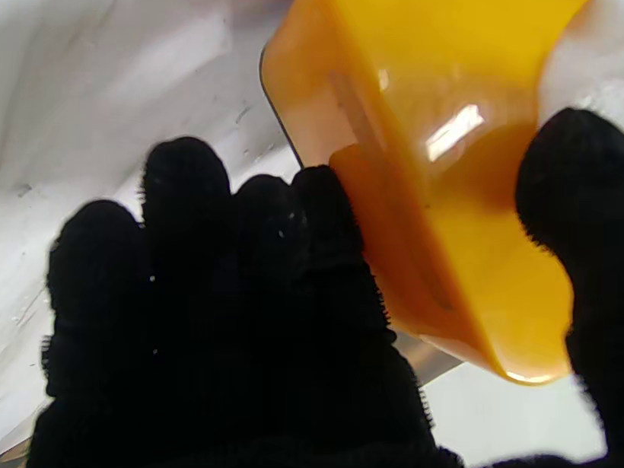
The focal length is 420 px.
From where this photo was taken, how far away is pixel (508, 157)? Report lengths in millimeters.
Approximately 103 millimeters
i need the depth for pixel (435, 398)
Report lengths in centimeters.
Approximately 46.6 centimeters
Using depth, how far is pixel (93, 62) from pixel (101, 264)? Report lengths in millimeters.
Approximately 70 millimeters
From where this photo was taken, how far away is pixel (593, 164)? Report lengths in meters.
Approximately 0.081 meters
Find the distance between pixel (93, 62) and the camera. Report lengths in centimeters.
Approximately 11.7 centimeters
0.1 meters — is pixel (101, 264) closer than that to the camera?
Yes
